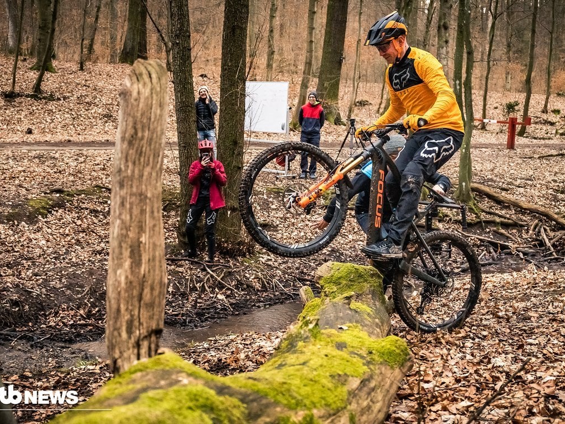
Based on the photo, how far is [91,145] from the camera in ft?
53.0

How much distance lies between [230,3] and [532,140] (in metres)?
21.1

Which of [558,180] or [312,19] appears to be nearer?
[558,180]

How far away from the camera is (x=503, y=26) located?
42.3 meters

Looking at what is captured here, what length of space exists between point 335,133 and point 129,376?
776 inches

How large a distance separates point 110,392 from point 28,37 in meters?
31.4

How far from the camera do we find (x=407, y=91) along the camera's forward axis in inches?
231

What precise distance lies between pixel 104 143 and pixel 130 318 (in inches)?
586

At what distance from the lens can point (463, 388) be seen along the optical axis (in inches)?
183

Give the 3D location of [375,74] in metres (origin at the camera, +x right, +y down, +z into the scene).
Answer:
(5.82, -8.65, 35.69)

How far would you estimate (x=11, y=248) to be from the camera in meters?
9.88

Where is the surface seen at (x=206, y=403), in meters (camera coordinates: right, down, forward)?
(-0.33, 0.82, 2.44)

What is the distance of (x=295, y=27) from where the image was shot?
37350 mm

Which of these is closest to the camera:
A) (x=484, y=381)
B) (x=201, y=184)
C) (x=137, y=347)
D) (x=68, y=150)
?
(x=137, y=347)

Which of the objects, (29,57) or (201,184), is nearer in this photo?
(201,184)

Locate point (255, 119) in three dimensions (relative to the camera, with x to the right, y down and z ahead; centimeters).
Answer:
(-69, -232, 1422)

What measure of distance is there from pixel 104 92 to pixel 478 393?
20421 mm

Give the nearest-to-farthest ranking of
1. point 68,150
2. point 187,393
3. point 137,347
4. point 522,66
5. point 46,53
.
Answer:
point 187,393
point 137,347
point 68,150
point 46,53
point 522,66

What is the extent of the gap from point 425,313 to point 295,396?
15.4ft

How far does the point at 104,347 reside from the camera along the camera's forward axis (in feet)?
26.4

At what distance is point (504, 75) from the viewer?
130 feet

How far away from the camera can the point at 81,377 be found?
660cm

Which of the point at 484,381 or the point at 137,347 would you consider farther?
the point at 484,381
